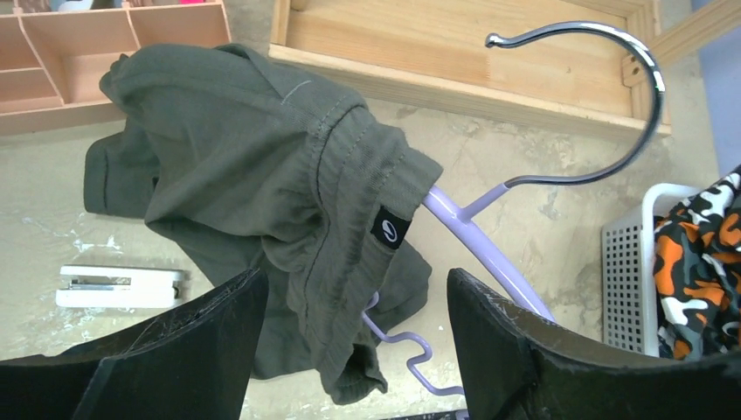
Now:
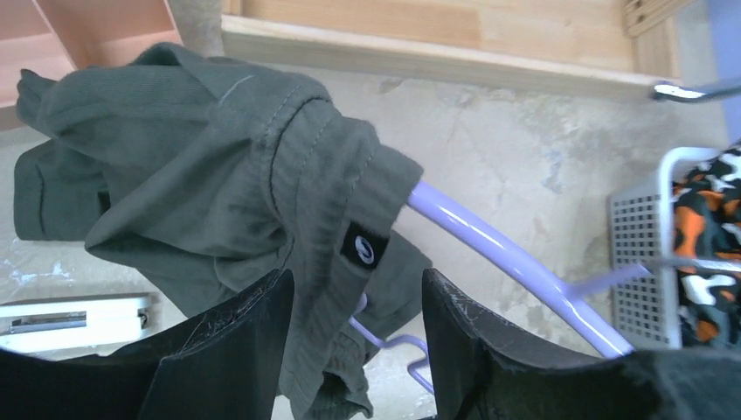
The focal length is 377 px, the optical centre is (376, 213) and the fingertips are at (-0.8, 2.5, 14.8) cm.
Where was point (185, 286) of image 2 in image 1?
[219, 265]
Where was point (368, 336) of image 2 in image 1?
[372, 327]
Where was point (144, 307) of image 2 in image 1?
[178, 281]
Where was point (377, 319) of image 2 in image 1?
[380, 312]
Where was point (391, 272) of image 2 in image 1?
[395, 270]
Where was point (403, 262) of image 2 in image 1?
[405, 263]
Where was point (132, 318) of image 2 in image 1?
[169, 288]
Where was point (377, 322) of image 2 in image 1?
[380, 315]
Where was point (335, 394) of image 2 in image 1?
[352, 372]
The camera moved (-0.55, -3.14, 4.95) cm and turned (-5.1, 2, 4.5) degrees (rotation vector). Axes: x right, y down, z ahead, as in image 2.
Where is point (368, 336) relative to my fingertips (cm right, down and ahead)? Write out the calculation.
In image 1: (372, 327)
Lens distortion: small
Corrected for the turn = (372, 327) rotated by (5.1, -2, -4.5) degrees = (367, 292)
Disparity in y = 292 - 336 = -44 px
Pixels from centre = 292 - 213 = 79 px
Depth = (focal length × move down - pixels from centre × move ahead) / disparity = (377 × (-3.14) - 79 × 4.95) / (-44) = (-1183.78 - 391.05) / (-44) = -1574.83 / (-44) = 35.8 cm
Right of the camera = (x - centre x) × depth / focal length = (368 - 376) × 35.8 / 377 = -0.8 cm
Down from the camera = (y - centre y) × depth / focal length = (336 - 213) × 35.8 / 377 = 11.7 cm
From the fingertips = (right, down, depth) - fingertips = (-0.8, 11.7, 35.8) - (-0.8, 2.5, 14.8) = (0.0, 9.2, 21.0) cm
If I closed now, would that point be between the fingertips? no
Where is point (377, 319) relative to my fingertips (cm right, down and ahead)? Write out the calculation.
In image 1: (380, 312)
Lens distortion: small
Corrected for the turn = (380, 312) rotated by (5.1, -2, -4.5) degrees = (373, 277)
Disparity in y = 277 - 319 = -42 px
Pixels from centre = 277 - 213 = 64 px
Depth = (focal length × move down - pixels from centre × move ahead) / disparity = (377 × (-3.14) - 64 × 4.95) / (-42) = (-1183.78 - 316.8) / (-42) = -1500.58 / (-42) = 35.7 cm
Right of the camera = (x - centre x) × depth / focal length = (377 - 376) × 35.7 / 377 = 0.1 cm
Down from the camera = (y - centre y) × depth / focal length = (319 - 213) × 35.7 / 377 = 10.0 cm
From the fingertips = (right, down, depth) - fingertips = (0.1, 10.0, 35.7) - (-0.8, 2.5, 14.8) = (0.9, 7.5, 20.9) cm
If I closed now, would that point be between the fingertips? no
